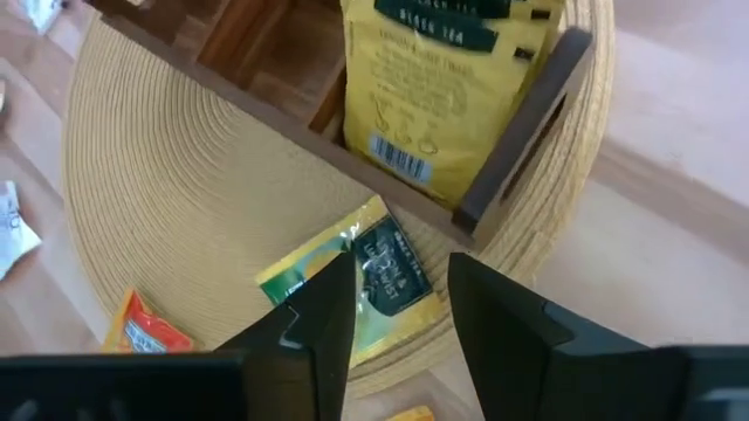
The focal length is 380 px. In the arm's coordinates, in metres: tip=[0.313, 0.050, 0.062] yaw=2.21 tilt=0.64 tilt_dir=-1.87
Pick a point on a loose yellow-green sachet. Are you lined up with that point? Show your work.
Loose yellow-green sachet: pixel (392, 271)
Going straight down, the gripper lands at: (459, 270)
Error right in the image: about -0.031 m
Error up in the image: about -0.001 m
Image right, in the arm's axes = (cos(yaw), sin(yaw)) = (cos(2.21), sin(2.21)) = (-0.597, 0.803)
Image up, in the arm's axes = (-sin(yaw), cos(yaw)) = (-0.803, -0.597)
Move = error right * image right + error up * image up = -0.031 * (-0.597, 0.803) + (-0.001) * (-0.803, -0.597) = (0.019, -0.024) m
New position = tip + move = (0.313, 0.050) + (0.019, -0.024) = (0.332, 0.026) m
Distance to move = sqrt(0.019^2 + (-0.024)^2) = 0.031 m
Lined up (within 0.02 m)? 0.031 >= 0.02, so no
